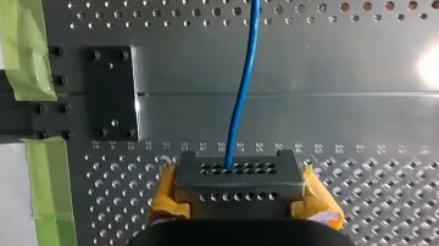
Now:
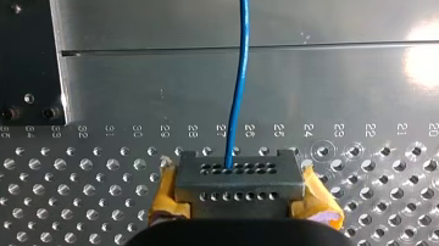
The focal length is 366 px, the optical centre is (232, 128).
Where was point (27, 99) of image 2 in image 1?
[113, 123]
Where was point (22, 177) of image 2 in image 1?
[105, 175]
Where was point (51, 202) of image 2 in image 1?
[124, 193]
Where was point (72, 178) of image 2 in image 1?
[139, 176]
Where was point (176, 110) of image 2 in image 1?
[211, 132]
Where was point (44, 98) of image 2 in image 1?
[125, 123]
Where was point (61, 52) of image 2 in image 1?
[137, 94]
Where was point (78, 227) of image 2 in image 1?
[142, 210]
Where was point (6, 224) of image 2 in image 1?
[91, 208]
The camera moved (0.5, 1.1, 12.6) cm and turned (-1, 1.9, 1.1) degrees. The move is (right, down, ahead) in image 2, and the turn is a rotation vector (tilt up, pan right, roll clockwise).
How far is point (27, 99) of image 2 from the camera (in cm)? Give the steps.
Same point in image 1: (113, 123)
Lens distortion: small
Corrected for the turn = (113, 123) rotated by (1, -1.9, -1.1) degrees = (99, 119)
Shift in x = 99 − 27 = 72 px
Pixels from centre = 99 − 232 = -133 px
Depth = (focal length × move right − pixels from centre × move ahead) ÷ shift = (366 × 0.5 − (-133) × 12.6) ÷ 72 = (183 − (-1675.8)) ÷ 72 = 1858.8 ÷ 72 = 25.8 cm
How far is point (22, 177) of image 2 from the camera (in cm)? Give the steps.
Same point in image 1: (105, 175)
Lens distortion: small
Corrected for the turn = (105, 175) rotated by (1, -1.9, -1.1) degrees = (92, 172)
Shift in x = 92 − 22 = 70 px
Pixels from centre = 92 − 232 = -140 px
Depth = (focal length × move right − pixels from centre × move ahead) ÷ shift = (366 × 0.5 − (-140) × 12.6) ÷ 70 = (183 − (-1764)) ÷ 70 = 1947 ÷ 70 = 27.8 cm
